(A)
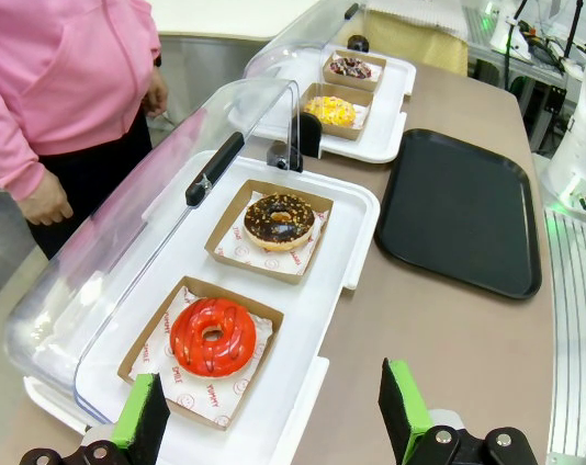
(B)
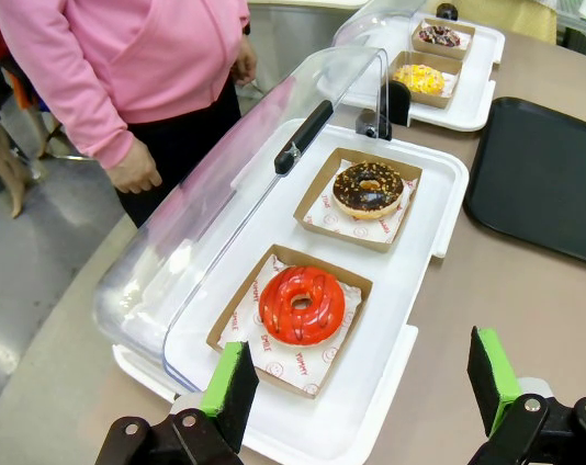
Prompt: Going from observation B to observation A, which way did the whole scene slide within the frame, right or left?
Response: Left.

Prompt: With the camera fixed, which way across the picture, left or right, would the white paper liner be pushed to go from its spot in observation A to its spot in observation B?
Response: Right.

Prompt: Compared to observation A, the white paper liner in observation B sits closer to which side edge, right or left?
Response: Right.

